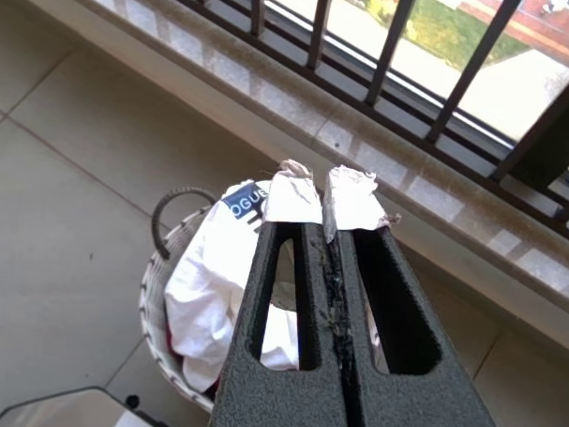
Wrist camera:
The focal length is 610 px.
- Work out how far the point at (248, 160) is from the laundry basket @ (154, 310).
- Somewhere around 0.51 metres.
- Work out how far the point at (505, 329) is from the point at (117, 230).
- Somewhere around 0.84 metres.
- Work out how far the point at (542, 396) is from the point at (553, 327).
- Somewhere around 0.16 metres.
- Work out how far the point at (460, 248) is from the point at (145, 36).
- Somewhere around 0.75 metres.
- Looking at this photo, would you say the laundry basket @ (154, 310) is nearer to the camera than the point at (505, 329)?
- Yes.
